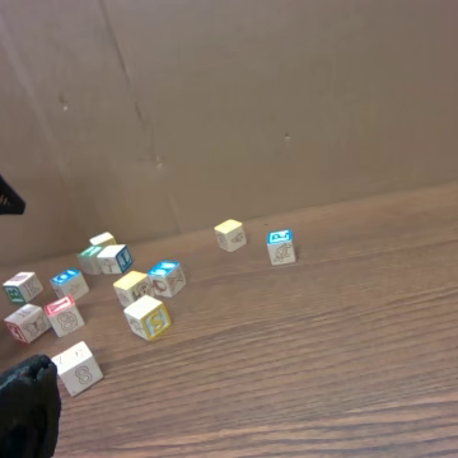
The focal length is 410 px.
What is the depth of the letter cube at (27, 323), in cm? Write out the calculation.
Real size ≈ 4.0 cm
Edges: (11, 334), (43, 313)
Size in the image = √((43 - 11)² + (334 - 313)²) = 38 px
Depth = focal length × real size / size in the image = 410 × 4.0 / 38 = 43.2 cm
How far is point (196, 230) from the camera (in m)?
0.641
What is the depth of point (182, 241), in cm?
61.5
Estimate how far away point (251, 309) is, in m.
0.426
